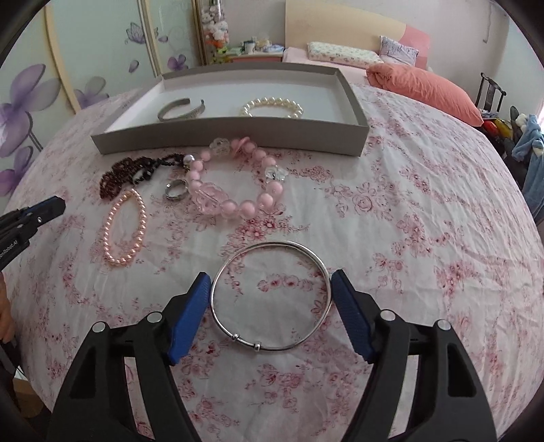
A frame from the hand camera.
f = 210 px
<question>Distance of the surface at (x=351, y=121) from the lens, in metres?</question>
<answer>0.20</answer>
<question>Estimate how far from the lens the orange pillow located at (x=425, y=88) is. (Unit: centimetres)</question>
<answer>70</answer>
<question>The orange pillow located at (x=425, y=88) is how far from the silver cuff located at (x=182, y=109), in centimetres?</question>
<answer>115</answer>
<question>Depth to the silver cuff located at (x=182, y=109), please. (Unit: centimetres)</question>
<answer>24</answer>
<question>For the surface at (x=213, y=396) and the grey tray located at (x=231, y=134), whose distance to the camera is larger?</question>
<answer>grey tray located at (x=231, y=134)</answer>
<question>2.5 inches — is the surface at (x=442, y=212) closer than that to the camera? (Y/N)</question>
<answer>N</answer>
